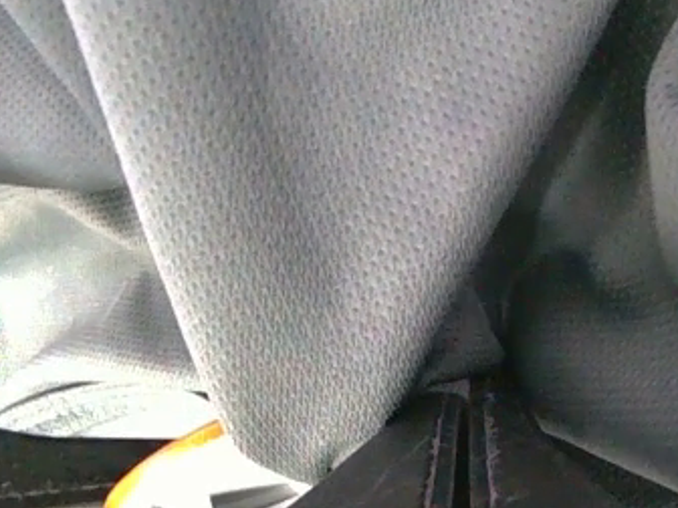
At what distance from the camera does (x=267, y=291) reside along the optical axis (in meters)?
0.10

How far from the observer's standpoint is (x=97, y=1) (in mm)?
92

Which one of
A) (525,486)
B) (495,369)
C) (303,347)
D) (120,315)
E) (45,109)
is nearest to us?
(525,486)

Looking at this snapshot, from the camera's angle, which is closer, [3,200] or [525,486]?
[525,486]

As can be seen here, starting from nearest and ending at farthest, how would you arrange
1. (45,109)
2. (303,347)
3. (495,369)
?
(303,347) < (495,369) < (45,109)

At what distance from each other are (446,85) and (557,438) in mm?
56

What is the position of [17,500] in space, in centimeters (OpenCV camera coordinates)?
(-4.2, 3.3, 12.2)

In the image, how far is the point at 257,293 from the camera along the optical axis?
10.4 cm

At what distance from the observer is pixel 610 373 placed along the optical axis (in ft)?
0.38

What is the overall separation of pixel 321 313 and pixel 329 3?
0.04 m

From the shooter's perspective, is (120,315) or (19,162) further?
(120,315)

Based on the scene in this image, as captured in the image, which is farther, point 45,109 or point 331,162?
point 45,109

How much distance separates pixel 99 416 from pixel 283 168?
13.0 cm

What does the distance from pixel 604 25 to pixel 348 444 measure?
61 mm

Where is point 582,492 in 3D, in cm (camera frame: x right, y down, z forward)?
(2.4, 2.4, 8.3)

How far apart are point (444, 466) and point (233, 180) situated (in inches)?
1.53

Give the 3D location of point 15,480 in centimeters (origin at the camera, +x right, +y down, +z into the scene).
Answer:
(-4.2, 3.0, 12.2)

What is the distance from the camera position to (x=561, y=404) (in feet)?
0.39

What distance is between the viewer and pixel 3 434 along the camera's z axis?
0.12 m

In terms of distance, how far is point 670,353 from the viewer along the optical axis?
109mm

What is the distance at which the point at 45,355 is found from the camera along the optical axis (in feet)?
0.71

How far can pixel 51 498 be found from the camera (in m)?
0.12
